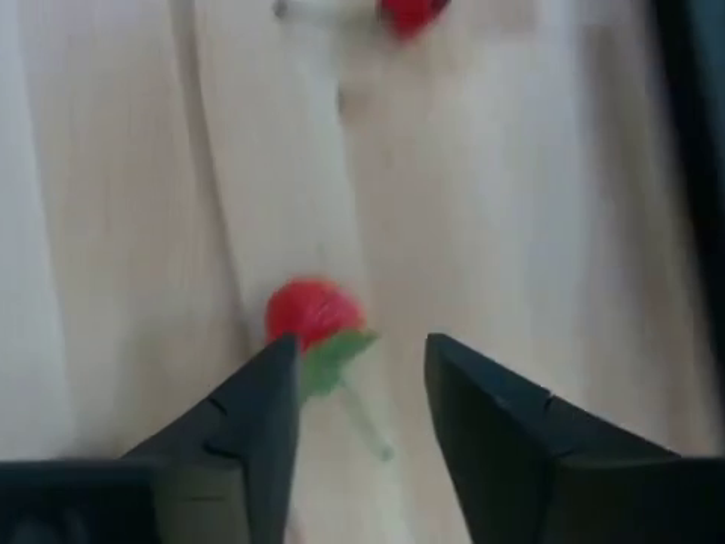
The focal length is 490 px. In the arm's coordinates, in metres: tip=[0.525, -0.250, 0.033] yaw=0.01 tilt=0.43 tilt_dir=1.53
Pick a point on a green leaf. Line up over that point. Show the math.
Green leaf: pixel (331, 361)
Going straight down, the gripper lands at: (364, 341)
Error right in the picture ≈ -0.009 m
Error up in the picture ≈ -0.006 m
Picture right, in the arm's axes = (cos(yaw), sin(yaw)) = (cos(0.01), sin(0.01)) = (1.000, 0.010)
Picture up, in the arm's axes = (-sin(yaw), cos(yaw)) = (-0.010, 1.000)
Move = error right × picture right + error up × picture up = -0.009 × (1.000, 0.010) + (-0.006) × (-0.010, 1.000) = (-0.009, -0.006) m
New position = tip + move = (0.525, -0.250) + (-0.009, -0.006) = (0.516, -0.256) m
Distance to move = √((-0.009)² + (-0.006)²) = 0.011 m
Lined up to begin with (within 0.02 m)? 0.011 < 0.02, so yes
